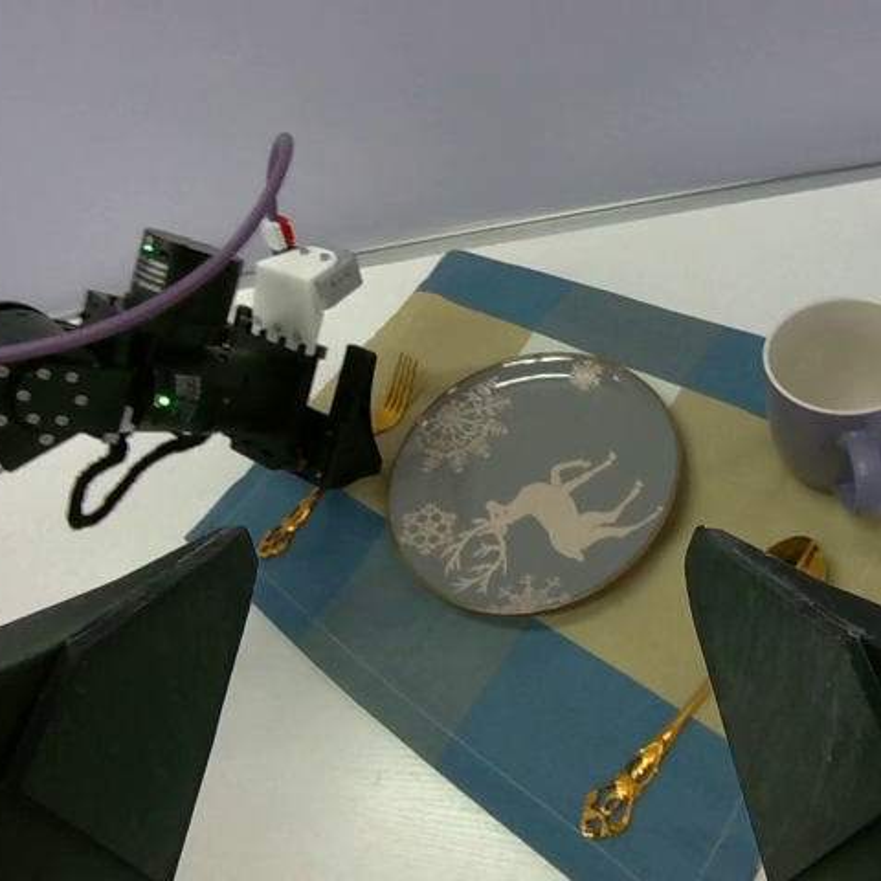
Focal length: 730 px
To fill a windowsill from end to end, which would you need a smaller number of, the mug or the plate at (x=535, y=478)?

the plate

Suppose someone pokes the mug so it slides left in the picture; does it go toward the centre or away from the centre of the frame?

toward the centre

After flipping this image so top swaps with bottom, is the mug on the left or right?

right

